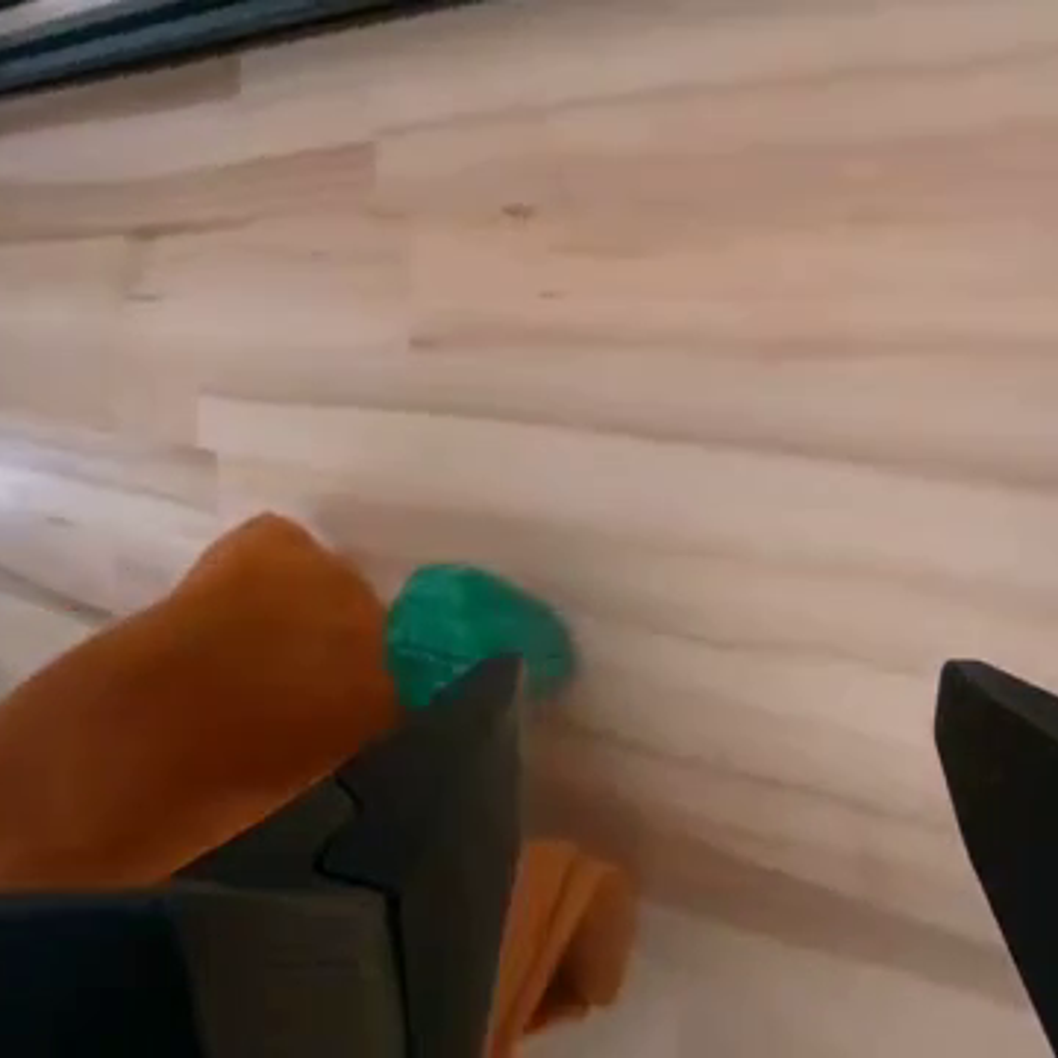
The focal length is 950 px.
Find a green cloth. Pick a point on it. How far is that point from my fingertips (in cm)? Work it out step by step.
Where the fingertips would meet: at (733, 702), depth ≈ 10.9 cm
Green cloth: at (468, 618), depth ≈ 27.2 cm
Ahead = object depth - fingertip depth = 27.2 - 10.9 = 16.3 cm
Right of the fingertips ≈ -6.0 cm
Down from the fingertips ≈ 0.4 cm
Distance = √(ahead² + right² + down²) = √(16.3² + (-6.0)² + 0.4²) = 17.4 cm
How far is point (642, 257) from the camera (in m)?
0.283
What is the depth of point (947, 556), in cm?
24.1
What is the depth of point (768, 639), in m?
0.271
